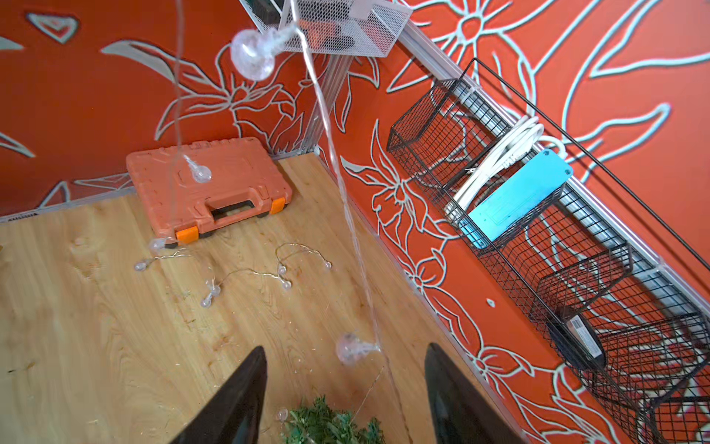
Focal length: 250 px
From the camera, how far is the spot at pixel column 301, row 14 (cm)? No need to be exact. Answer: 31cm
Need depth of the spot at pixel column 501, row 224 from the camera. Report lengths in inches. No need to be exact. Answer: 14in
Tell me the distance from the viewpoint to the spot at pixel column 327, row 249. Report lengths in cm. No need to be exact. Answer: 61cm
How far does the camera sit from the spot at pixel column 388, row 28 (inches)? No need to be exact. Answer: 17in
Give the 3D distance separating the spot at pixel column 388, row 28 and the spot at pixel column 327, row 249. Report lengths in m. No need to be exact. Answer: 0.43m
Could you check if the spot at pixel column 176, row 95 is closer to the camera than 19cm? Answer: no
